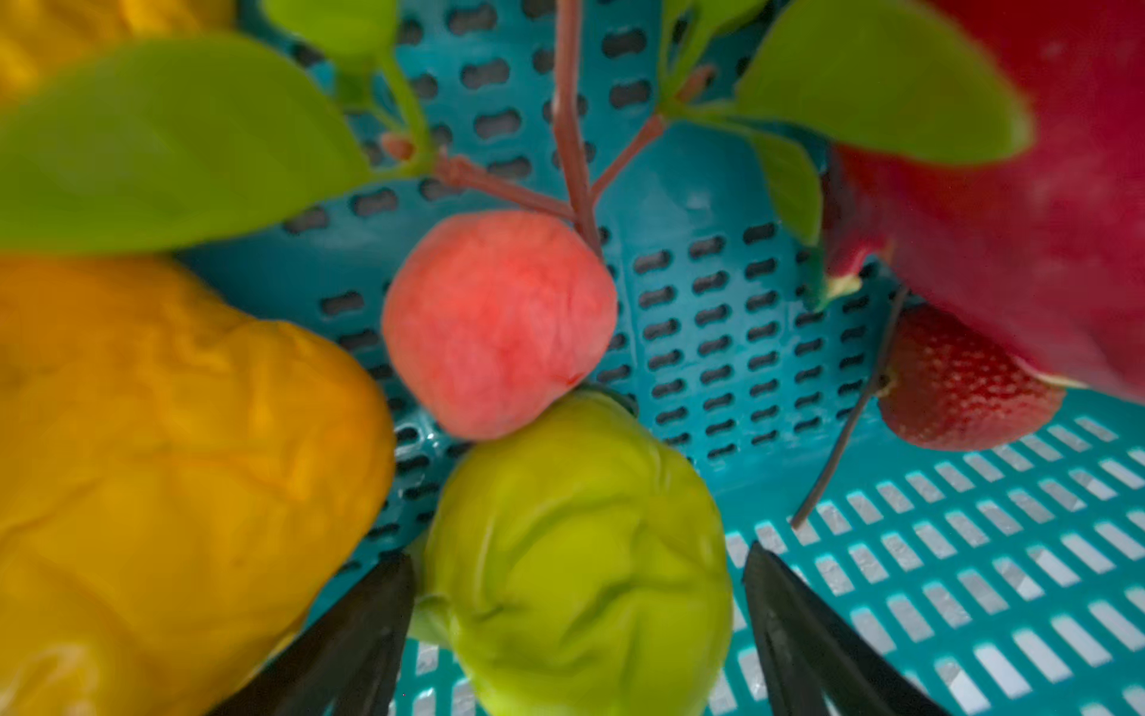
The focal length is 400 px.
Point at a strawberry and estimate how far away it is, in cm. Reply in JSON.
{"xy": [967, 383], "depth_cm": 9.7}
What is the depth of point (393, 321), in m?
0.064
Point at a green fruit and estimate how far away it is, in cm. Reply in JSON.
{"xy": [582, 595], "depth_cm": 7.2}
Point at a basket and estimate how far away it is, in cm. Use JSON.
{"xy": [680, 424], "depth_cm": 12.3}
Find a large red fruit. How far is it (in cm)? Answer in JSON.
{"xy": [1021, 186], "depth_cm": 4.6}
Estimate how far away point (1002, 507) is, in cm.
11.7
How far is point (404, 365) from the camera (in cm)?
6.6
